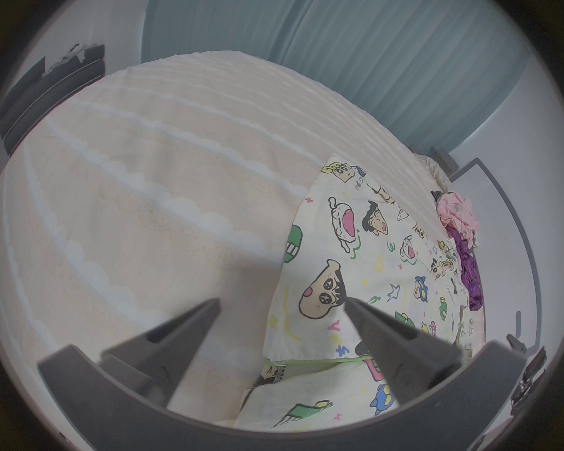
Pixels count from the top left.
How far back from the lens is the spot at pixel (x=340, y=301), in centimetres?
11.3 cm.

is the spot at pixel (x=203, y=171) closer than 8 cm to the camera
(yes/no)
No.

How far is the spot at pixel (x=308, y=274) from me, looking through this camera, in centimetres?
11.5 cm.

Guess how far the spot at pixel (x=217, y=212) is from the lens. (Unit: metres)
0.114 m.

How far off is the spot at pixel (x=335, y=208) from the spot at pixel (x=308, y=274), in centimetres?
7.9 cm.

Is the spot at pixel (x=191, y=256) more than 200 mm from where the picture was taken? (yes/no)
No.

